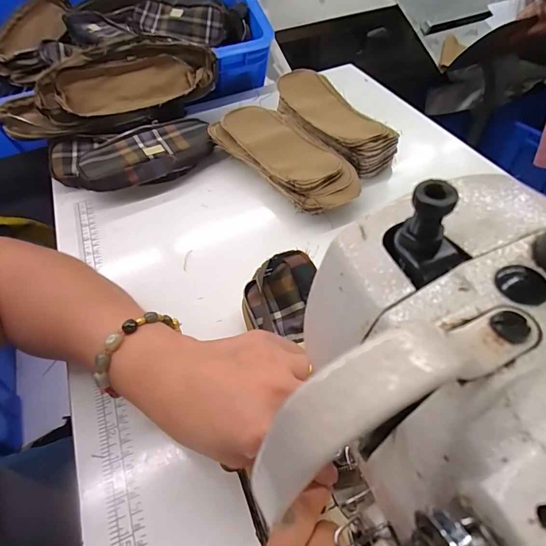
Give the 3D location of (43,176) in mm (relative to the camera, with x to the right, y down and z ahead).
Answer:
(-404, -170, 636)

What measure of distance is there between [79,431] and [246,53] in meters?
0.556

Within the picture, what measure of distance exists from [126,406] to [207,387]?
0.121 m

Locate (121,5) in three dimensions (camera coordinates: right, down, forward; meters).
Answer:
(-0.288, -0.509, 0.689)

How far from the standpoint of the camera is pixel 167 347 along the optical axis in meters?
0.246

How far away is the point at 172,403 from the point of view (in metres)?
0.225

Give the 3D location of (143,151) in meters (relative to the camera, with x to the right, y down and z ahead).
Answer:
(-0.166, -0.156, 0.464)

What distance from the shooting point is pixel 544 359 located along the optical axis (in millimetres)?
72

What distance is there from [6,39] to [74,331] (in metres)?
0.602

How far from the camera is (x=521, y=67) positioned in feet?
3.816

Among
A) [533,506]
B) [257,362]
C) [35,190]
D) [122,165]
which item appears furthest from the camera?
[35,190]

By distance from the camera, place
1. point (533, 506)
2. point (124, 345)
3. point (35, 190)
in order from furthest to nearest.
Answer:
point (35, 190), point (124, 345), point (533, 506)

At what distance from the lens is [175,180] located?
47.6 cm

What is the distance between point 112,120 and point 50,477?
1.365ft

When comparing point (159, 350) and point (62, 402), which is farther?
point (62, 402)

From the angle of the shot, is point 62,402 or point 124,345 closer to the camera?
point 124,345

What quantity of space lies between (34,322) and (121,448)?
0.381ft

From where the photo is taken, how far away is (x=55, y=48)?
54.9 centimetres

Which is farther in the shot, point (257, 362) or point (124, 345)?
point (124, 345)

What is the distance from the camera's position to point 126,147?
0.468m

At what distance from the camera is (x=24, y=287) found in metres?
0.278

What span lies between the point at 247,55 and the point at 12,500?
24.85 inches

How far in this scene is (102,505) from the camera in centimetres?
25.5
